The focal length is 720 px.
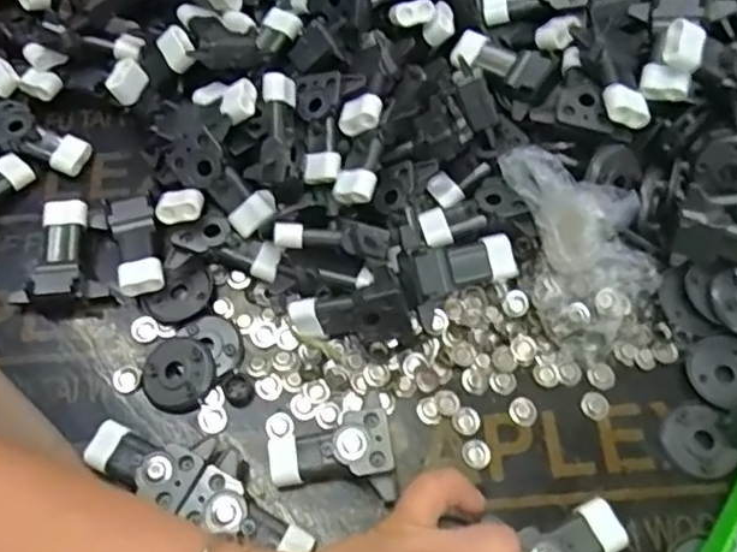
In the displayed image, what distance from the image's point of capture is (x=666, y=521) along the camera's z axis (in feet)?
1.231

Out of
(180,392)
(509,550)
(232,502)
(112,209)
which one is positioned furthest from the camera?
(112,209)

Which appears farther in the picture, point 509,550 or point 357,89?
point 357,89

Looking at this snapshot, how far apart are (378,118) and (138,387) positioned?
0.689ft

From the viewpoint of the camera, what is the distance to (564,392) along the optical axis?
1.339ft

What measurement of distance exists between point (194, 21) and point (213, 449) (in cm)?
28.2

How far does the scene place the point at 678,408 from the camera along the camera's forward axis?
400 millimetres

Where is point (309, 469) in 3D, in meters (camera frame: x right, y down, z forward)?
(-0.031, 0.102, 0.379)

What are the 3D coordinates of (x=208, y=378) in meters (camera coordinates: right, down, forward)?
(-0.091, 0.058, 0.406)

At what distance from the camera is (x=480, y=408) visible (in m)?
0.407

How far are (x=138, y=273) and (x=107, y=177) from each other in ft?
0.321

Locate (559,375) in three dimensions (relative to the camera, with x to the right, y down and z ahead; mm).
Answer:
(109, 57, 412)

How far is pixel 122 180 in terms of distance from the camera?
1.568 ft

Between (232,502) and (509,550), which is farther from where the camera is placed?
(232,502)

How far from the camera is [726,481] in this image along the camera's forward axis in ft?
1.249

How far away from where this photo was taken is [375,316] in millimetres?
398

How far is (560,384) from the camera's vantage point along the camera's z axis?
0.410 metres

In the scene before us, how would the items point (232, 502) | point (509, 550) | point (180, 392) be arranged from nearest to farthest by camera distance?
point (509, 550), point (232, 502), point (180, 392)

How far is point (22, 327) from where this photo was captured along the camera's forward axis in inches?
16.84

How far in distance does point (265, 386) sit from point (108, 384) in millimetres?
90

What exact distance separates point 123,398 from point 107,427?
2.3 cm

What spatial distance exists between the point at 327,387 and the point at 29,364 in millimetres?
176
